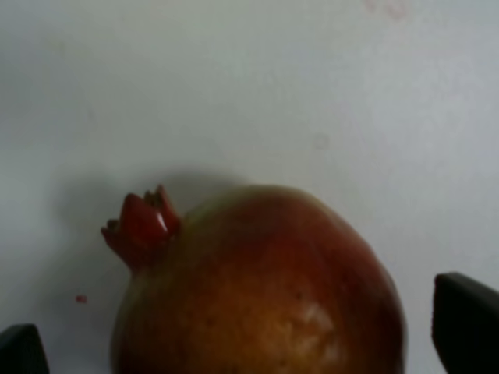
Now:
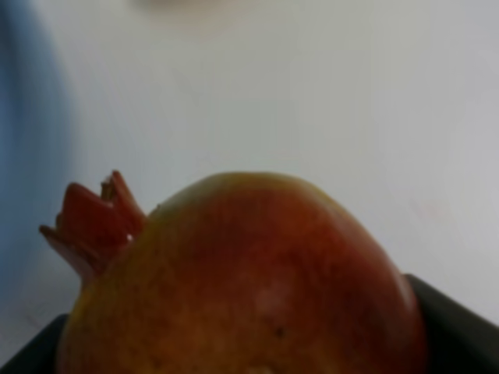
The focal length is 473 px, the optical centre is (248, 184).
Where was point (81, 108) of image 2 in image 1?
out of view
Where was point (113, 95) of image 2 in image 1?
out of view
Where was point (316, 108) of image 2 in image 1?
out of view
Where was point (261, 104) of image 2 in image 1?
out of view
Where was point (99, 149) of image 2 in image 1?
out of view
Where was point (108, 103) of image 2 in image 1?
out of view
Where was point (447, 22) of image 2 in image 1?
out of view
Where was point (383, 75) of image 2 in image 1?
out of view
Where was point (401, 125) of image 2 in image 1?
out of view
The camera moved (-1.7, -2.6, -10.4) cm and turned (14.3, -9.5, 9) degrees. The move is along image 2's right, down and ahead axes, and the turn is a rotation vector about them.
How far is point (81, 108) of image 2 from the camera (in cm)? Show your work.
In image 1: out of view, so can't triangulate
Estimated depth ~ 19.9 cm
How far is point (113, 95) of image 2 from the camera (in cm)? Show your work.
In image 1: out of view, so can't triangulate
Estimated depth ~ 19.9 cm
